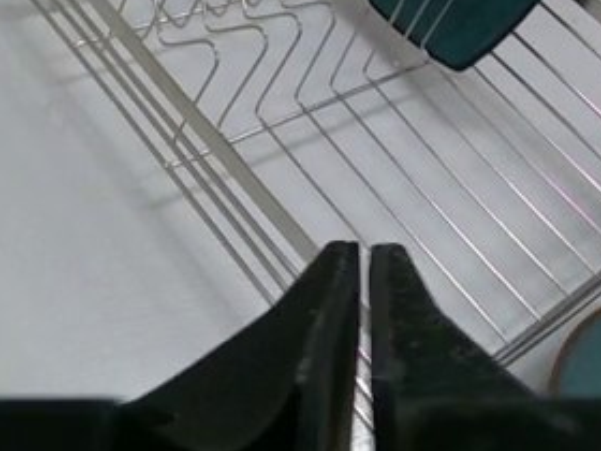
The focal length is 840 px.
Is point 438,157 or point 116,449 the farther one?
point 438,157

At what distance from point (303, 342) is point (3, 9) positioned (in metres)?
0.523

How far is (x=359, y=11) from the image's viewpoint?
0.649 metres

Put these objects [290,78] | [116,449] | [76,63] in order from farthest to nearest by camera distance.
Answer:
1. [290,78]
2. [76,63]
3. [116,449]

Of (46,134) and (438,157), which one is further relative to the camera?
(438,157)

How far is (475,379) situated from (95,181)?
433mm

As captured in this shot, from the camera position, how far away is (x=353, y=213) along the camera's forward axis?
52.6 centimetres

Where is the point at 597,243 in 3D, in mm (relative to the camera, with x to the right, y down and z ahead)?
(203, 13, 558)

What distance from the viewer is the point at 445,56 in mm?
577

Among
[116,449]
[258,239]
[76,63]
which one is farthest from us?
[76,63]

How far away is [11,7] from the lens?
561 millimetres

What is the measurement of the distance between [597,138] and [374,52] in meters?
0.184

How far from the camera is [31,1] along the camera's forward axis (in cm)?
56.8

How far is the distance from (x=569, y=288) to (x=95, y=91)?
325mm

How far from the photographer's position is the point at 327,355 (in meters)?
0.094

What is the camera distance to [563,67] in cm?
66.8

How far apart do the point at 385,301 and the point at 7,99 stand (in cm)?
45.3

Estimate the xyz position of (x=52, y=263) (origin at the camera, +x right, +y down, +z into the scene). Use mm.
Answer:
(-128, 19, 457)

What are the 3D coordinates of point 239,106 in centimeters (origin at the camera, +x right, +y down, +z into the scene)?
(-3.9, -7.9, 55.8)

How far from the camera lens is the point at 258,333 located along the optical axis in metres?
0.102

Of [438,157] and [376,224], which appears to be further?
[438,157]

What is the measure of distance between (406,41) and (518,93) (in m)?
0.096

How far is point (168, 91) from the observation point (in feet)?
1.381
